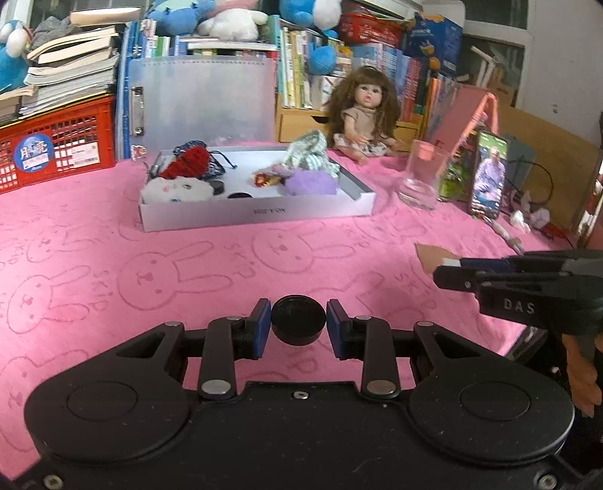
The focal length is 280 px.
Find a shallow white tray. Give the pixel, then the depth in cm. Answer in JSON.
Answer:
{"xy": [260, 216], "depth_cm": 31.9}

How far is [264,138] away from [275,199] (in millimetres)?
332

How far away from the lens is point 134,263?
0.236 m

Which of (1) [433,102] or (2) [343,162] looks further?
(1) [433,102]

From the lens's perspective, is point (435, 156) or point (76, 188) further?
point (435, 156)

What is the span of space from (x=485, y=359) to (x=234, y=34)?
2.201 feet

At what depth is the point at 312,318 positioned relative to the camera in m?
0.153

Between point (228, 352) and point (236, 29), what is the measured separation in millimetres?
653

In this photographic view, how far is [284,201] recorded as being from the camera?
318 millimetres

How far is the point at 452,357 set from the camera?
0.074 meters

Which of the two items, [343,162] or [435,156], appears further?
[343,162]

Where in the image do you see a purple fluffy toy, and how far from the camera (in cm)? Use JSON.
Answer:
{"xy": [309, 183], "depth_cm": 36.4}

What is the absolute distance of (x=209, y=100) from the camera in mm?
502

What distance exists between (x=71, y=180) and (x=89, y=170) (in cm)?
5.1

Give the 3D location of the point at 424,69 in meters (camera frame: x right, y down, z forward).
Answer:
(0.400, -0.541, 0.720)

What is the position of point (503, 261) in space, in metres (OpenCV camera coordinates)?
(0.164, 0.019, 0.184)

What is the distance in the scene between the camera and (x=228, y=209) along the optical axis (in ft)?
0.987

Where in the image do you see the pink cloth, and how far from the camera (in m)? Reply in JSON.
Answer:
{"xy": [112, 241], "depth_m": 0.258}

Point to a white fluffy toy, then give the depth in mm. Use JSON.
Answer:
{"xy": [176, 188], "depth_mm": 289}

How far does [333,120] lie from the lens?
0.639 meters

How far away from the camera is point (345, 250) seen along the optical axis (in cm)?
30.0

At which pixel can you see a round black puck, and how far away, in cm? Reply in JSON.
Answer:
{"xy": [298, 320], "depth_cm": 15.2}
